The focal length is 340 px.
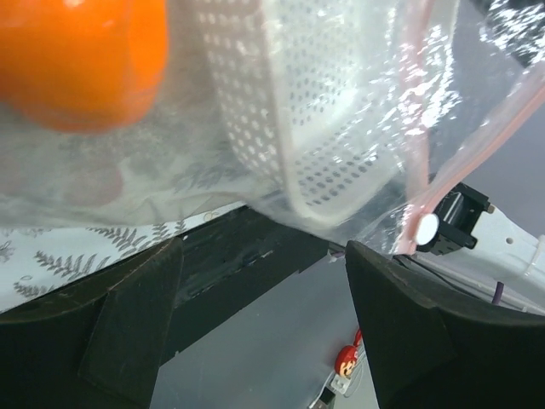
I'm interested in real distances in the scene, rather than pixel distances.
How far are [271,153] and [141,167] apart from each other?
0.281ft

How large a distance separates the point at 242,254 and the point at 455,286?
0.557 meters

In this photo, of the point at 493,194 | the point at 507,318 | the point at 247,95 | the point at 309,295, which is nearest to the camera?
the point at 507,318

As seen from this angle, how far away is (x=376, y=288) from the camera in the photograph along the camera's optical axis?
0.111m

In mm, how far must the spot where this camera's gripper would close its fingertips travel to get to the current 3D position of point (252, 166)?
105

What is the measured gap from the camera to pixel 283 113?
16.8 cm

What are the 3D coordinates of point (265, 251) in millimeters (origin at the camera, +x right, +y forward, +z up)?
(-1, 357, -47)

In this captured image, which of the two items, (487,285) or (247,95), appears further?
(487,285)

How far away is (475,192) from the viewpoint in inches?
14.20

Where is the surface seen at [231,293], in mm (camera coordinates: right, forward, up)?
(-35, 336, -86)

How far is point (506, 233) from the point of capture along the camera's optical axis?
1.149 ft

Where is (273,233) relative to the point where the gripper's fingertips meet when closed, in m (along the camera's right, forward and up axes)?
(0.010, 0.207, -0.010)

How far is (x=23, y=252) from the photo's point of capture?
0.182 metres

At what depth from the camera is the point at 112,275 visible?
0.099 metres

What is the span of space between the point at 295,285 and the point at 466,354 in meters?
0.382

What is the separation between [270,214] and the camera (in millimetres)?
339

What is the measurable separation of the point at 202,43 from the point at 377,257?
0.168 meters

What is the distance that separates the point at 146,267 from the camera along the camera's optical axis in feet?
0.362

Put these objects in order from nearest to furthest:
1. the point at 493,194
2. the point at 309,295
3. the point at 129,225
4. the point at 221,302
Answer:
the point at 129,225, the point at 221,302, the point at 309,295, the point at 493,194

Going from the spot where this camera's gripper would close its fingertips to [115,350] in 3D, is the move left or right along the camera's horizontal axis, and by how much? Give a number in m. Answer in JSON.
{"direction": "left", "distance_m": 0.039}

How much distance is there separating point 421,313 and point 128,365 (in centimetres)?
8.2

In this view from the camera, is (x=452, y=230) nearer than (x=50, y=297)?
No

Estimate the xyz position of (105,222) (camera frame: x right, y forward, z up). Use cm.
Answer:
(-10.2, 21.2, -1.0)

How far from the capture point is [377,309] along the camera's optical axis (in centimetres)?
11.0

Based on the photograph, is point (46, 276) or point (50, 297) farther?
point (46, 276)

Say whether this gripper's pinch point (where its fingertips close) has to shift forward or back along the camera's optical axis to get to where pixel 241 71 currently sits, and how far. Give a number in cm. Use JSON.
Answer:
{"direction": "forward", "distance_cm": 3.2}

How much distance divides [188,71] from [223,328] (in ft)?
0.831
